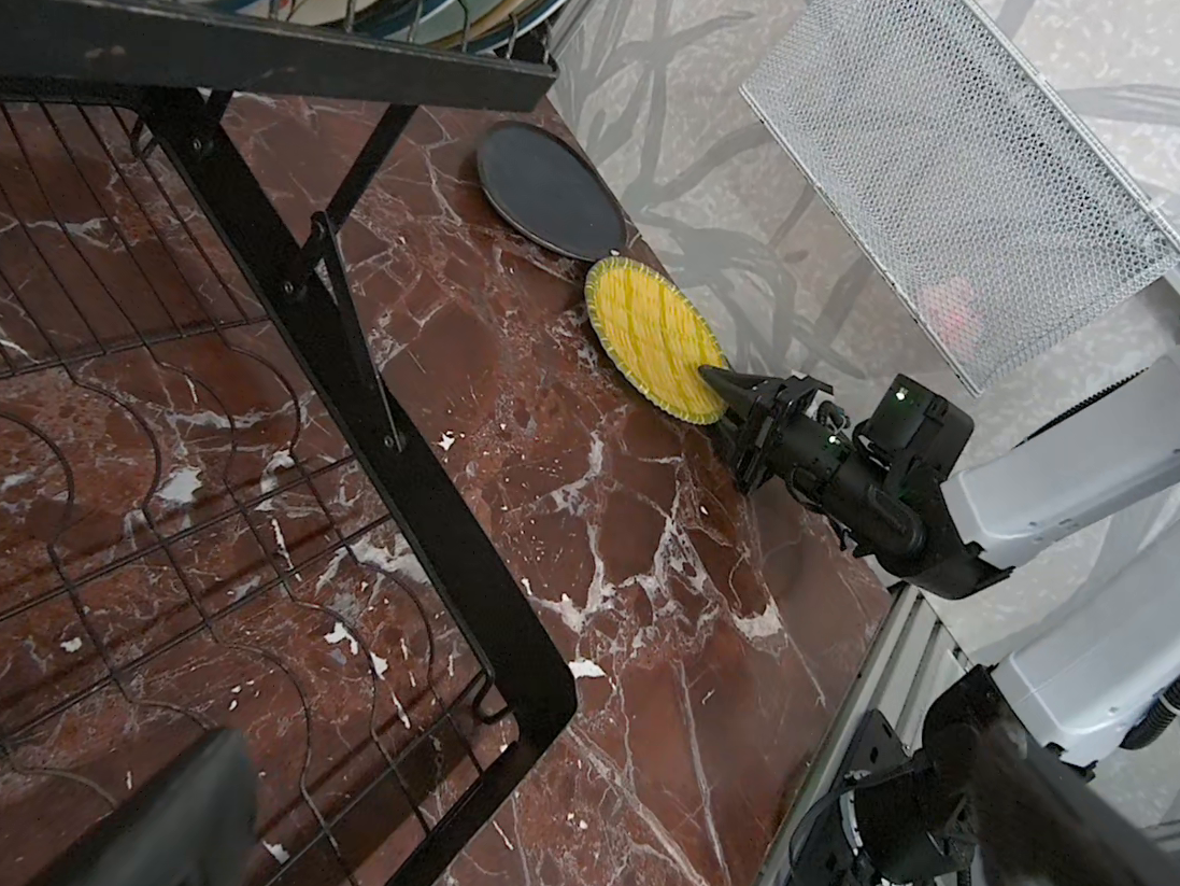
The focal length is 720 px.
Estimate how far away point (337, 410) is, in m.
0.393
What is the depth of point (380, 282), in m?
0.512
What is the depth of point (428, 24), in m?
0.215
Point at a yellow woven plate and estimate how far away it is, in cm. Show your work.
Pixel: (655, 334)
Opposite edges: (597, 264), (719, 417)
Size in the image = √((719 − 597)² + (417 − 264)²) = 196 px
Physical size ≈ 17.7 cm
Depth = focal length × physical size / size in the image = 720 × 17.7 / 196 = 65.0 cm
